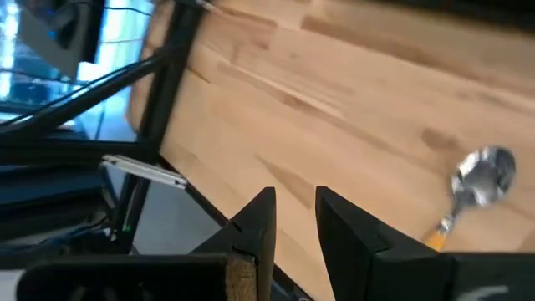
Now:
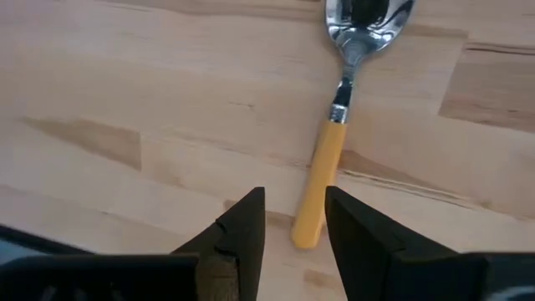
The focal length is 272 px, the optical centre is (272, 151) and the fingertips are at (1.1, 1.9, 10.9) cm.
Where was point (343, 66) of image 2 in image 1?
[455, 206]
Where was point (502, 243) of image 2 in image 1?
out of view
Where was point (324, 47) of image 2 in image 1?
[446, 191]
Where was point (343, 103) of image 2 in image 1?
[448, 225]
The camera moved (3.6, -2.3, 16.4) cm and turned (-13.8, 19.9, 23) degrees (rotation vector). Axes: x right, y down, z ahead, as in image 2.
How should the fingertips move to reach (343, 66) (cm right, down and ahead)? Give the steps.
Same point in image 1: (455, 206)
Lens distortion: small
Without the rotation = (455, 206) rotated by (13.8, -19.9, -23) degrees = (336, 90)
Parallax in y = 90 - 66 = 24 px
Pixels from centre = 90 - 151 = -61 px
Depth = (focal length * move down - pixels from centre * move ahead) / parallax = (272 * (-2.3) - (-61) * 16.4) / 24 = (-625.6 - (-1000.4)) / 24 = 374.8 / 24 = 15.6 cm
Right of the camera = (x - centre x) * depth / focal length = (343 - 272) * 15.6 / 272 = 4.1 cm
Down from the camera = (y - centre y) * depth / focal length = (66 - 151) * 15.6 / 272 = -4.9 cm
Offset = (right, down, depth) - fingertips = (4.1, -4.9, 15.6) - (1.1, 1.9, 10.9) = (3.0, -6.8, 4.7) cm
Is that point where the fingertips would close? no
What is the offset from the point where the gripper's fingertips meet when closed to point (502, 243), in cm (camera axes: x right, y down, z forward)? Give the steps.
Same point in image 1: out of view, so can't triangulate
Depth by eye ~ 17.6 cm
Right of the camera ~ 15.1 cm
Down from the camera ~ 6.1 cm
Offset = (right, down, depth) - fingertips = (15.1, 6.1, 17.6) - (1.1, 1.9, 10.9) = (14.0, 4.2, 6.7) cm
Is that point where the fingertips would close? no
